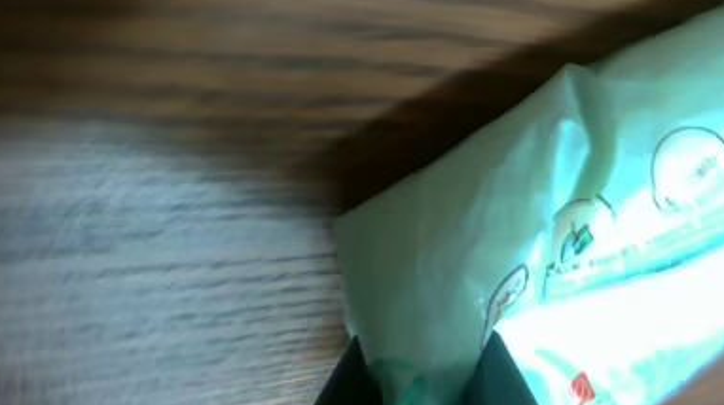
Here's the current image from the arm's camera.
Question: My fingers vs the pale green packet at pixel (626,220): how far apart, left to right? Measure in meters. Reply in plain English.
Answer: The left/right displacement of the pale green packet at pixel (626,220) relative to the tool tip is 0.032 meters to the right.

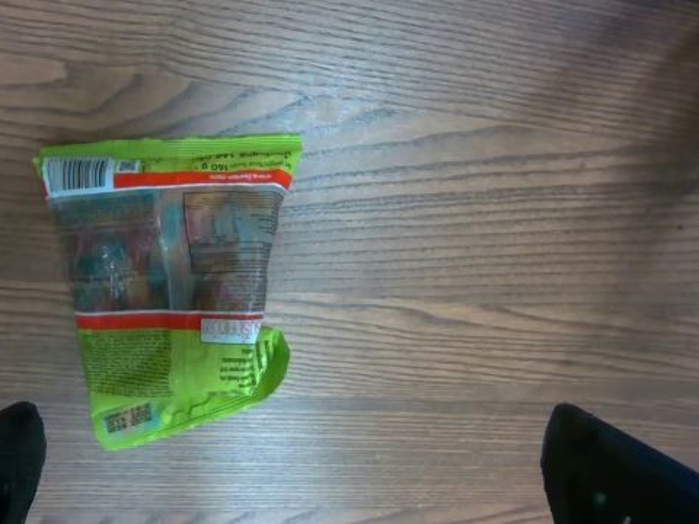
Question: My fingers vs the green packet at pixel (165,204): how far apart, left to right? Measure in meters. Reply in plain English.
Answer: The left/right displacement of the green packet at pixel (165,204) relative to the tool tip is 0.062 meters to the left.

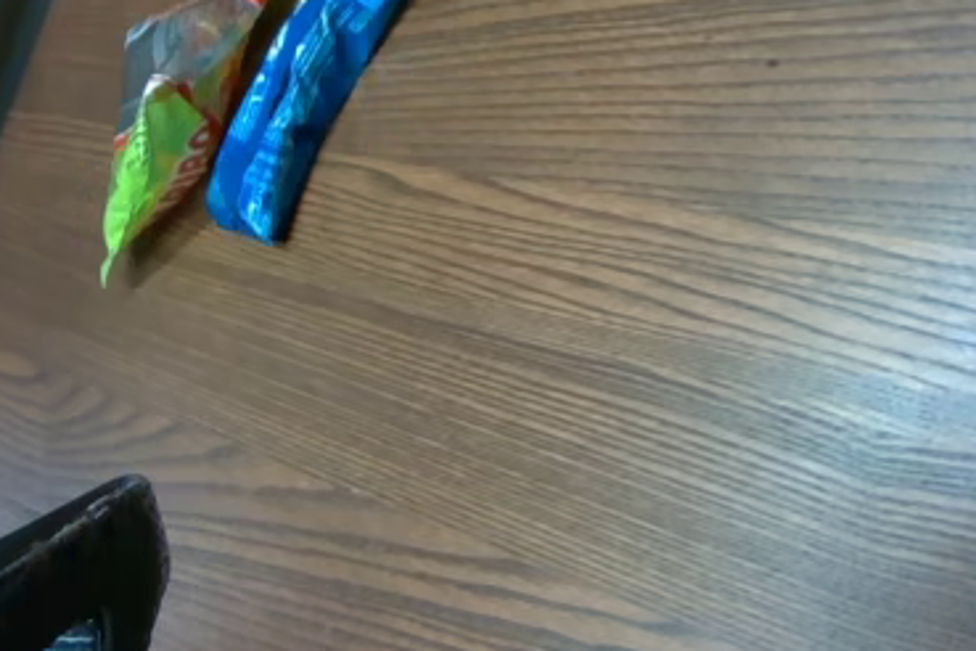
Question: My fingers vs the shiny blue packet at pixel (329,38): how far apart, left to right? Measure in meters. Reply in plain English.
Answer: The left/right displacement of the shiny blue packet at pixel (329,38) relative to the tool tip is 0.131 meters to the left.

